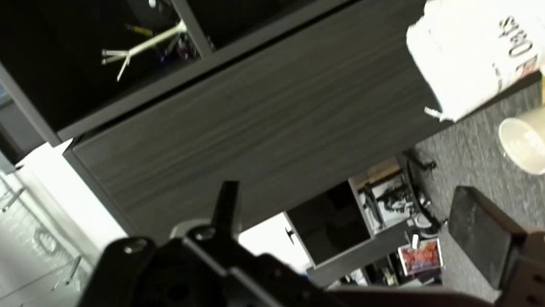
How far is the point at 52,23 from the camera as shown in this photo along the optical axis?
3.397ft

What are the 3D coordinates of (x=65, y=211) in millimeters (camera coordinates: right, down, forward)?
(-1969, 555, 3663)

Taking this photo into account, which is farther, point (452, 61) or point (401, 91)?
point (401, 91)

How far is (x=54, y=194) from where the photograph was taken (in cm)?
359.5

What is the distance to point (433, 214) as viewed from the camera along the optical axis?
376.4 centimetres

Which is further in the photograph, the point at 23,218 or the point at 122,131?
the point at 23,218

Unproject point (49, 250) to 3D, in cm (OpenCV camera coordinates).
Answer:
(-215.6, 94.2, 373.8)

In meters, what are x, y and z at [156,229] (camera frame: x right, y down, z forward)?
(-0.268, 0.174, 0.885)

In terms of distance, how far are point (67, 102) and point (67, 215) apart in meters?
3.19

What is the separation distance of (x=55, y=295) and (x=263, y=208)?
154.02 inches

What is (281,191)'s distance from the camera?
34.68 inches

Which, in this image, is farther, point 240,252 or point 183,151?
point 183,151

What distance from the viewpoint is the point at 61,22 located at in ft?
3.41

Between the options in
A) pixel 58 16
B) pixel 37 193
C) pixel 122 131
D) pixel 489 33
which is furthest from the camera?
pixel 37 193

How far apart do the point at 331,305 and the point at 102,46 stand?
1.15 metres

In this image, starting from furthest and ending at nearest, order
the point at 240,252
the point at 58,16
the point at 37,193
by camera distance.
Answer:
1. the point at 37,193
2. the point at 58,16
3. the point at 240,252

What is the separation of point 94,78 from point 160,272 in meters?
1.11

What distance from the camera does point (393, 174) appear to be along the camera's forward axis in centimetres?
400.1

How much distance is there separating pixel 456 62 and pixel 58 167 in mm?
3801

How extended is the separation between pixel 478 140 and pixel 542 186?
1.531ft

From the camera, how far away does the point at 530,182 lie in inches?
82.35

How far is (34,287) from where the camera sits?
12.511ft

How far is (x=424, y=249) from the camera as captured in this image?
13.202ft
